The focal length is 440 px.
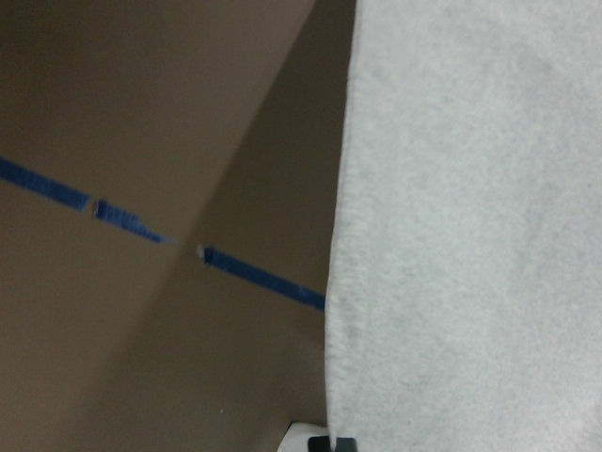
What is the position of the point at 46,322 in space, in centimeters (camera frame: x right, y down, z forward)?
(-15.6, 5.7, 26.7)

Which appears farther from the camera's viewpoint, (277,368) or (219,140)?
(277,368)

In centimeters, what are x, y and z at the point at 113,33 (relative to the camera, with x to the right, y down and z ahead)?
(-11.2, -11.7, 26.1)

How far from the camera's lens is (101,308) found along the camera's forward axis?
27.4 centimetres

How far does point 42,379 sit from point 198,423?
10.2 centimetres

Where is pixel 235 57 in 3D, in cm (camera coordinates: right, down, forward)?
(-4.2, -10.9, 27.8)

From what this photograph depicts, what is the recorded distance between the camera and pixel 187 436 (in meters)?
0.293

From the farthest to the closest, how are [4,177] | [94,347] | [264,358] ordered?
[264,358] → [94,347] → [4,177]

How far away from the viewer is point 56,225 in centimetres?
26.3

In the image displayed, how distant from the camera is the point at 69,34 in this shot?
0.255 m

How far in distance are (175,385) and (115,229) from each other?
0.110 m

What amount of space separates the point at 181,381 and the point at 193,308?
0.050 metres

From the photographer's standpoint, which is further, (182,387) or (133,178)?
(182,387)

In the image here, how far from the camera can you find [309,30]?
0.942 ft

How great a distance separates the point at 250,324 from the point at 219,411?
62 millimetres

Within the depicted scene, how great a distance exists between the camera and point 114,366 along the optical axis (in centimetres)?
27.9

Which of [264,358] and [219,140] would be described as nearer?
[219,140]

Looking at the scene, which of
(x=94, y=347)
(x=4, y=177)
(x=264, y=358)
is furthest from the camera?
(x=264, y=358)

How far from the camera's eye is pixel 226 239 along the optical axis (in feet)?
0.944

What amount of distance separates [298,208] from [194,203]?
0.069 meters

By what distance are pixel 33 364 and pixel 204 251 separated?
0.405 ft

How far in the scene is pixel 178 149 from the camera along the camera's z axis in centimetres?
27.5

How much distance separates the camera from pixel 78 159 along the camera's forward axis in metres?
0.262
